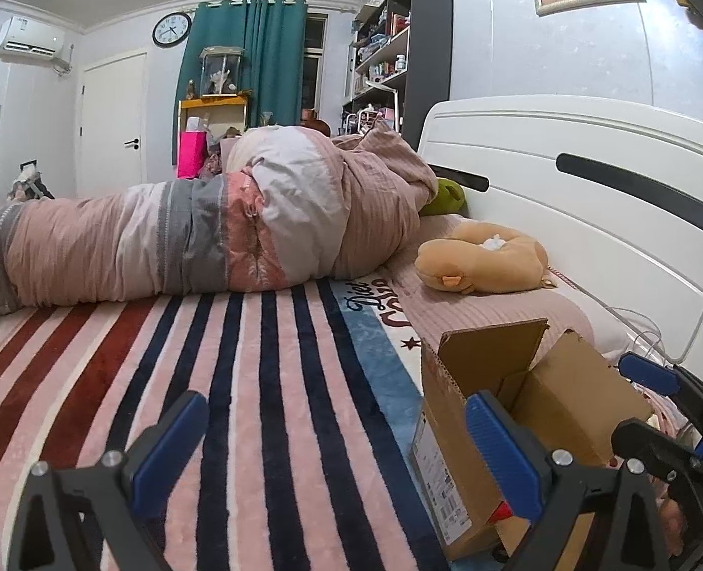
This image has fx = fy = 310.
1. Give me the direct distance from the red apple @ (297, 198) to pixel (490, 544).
This photo doesn't show any red apple.
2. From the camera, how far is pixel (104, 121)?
Approximately 2039 millimeters.
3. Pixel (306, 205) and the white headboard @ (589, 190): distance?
Approximately 691 millimeters.
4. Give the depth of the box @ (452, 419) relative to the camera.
Approximately 209 millimeters.
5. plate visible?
No.
